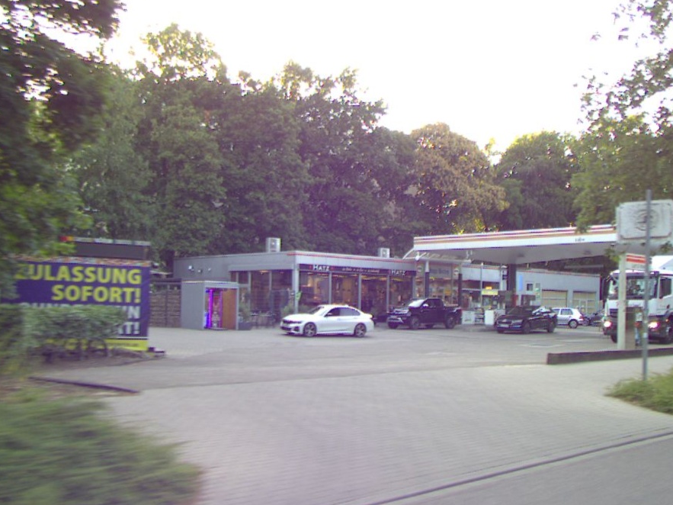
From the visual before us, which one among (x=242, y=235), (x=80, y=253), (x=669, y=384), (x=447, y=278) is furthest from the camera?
(x=242, y=235)

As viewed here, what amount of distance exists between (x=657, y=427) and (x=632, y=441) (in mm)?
1149

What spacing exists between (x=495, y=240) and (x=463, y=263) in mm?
10367

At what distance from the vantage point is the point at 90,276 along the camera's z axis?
2186 cm

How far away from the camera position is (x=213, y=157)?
5383 cm

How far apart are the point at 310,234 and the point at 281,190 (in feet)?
40.5

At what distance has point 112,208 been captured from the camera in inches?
2066

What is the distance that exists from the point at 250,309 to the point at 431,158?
4163 centimetres

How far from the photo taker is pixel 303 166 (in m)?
60.0

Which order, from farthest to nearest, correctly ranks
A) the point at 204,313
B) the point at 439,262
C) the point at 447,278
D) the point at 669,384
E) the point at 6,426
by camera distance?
the point at 447,278
the point at 439,262
the point at 204,313
the point at 669,384
the point at 6,426

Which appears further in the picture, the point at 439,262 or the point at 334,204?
the point at 334,204

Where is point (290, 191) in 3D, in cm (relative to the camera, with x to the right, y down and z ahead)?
(-360, -457, 5907)

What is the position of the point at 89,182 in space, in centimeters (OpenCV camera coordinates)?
(-1649, -447, 5015)

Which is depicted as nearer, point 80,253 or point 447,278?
point 80,253

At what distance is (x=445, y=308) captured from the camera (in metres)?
45.4

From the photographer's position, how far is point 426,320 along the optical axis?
44.5 metres

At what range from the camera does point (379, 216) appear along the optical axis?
243 feet

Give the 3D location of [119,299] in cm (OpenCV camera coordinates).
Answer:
(-646, 133, 2214)

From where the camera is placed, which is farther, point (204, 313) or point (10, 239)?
point (204, 313)

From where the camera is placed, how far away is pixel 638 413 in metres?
10.9

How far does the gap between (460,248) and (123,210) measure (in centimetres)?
2166

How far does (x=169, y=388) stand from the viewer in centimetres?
1174

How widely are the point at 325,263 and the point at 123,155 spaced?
17793mm
